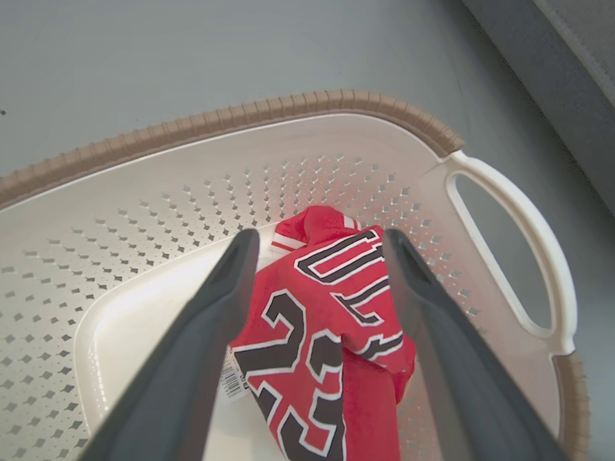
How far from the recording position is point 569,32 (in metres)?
0.251

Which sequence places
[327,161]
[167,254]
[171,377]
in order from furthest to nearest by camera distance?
1. [167,254]
2. [327,161]
3. [171,377]

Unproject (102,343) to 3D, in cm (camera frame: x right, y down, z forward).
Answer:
(-15.9, 8.8, 26.8)

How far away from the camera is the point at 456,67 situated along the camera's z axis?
15.53 inches

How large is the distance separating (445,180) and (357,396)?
130 mm

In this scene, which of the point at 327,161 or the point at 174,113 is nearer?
the point at 327,161

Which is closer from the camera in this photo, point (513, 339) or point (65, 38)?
point (513, 339)

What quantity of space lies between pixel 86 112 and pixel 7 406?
0.885 feet

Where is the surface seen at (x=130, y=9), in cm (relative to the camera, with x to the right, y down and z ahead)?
(-20.5, -25.7, 37.7)

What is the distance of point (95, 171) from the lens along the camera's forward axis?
0.160 m

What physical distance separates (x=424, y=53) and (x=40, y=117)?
43.3 centimetres

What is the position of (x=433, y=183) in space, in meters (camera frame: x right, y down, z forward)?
(0.075, -0.028, 0.189)

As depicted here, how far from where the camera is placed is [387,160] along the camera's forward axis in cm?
20.2

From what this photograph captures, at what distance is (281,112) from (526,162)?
0.334 m

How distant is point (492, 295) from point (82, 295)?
0.269 meters

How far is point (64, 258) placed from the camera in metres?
0.199

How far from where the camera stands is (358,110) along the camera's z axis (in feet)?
0.589

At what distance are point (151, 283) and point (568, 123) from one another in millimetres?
414

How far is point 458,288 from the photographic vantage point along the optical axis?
20.5 cm

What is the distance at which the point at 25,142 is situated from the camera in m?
0.326

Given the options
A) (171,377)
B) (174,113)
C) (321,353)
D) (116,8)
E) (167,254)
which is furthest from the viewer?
(116,8)

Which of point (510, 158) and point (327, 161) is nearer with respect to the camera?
point (327, 161)

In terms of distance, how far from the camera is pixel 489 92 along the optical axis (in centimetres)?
38.8
